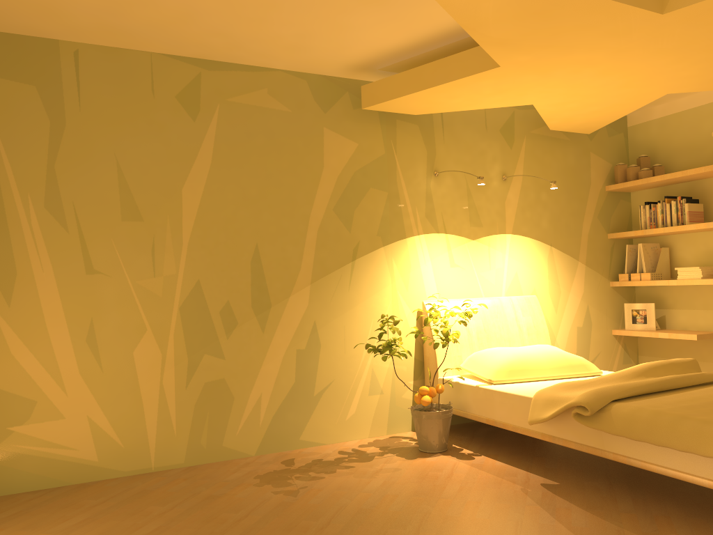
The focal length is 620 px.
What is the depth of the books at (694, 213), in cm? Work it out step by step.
Endpoints: (694, 203), (694, 223)
Actual size ~ 15.3 cm
Size in the image = 223 - 203 = 20 px
Depth = focal length * actual size / size in the image = 620 * 15.3 / 20 = 474.3 cm
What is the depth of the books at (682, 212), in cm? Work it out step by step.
Endpoints: (684, 196), (684, 224)
Actual size ~ 21.7 cm
Size in the image = 224 - 196 = 28 px
Depth = focal length * actual size / size in the image = 620 * 21.7 / 28 = 480.5 cm
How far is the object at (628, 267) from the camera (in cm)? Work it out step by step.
Endpoints: (636, 248), (623, 281)
Actual size ~ 29.2 cm
Size in the image = sqrt((636 - 623)**2 + (281 - 248)**2) = 35 px
Depth = focal length * actual size / size in the image = 620 * 29.2 / 35 = 517.3 cm
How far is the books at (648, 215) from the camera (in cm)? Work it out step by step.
Endpoints: (648, 205), (649, 228)
Actual size ~ 18.9 cm
Size in the image = sqrt((649 - 648)**2 + (228 - 205)**2) = 23 px
Depth = focal length * actual size / size in the image = 620 * 18.9 / 23 = 509.5 cm
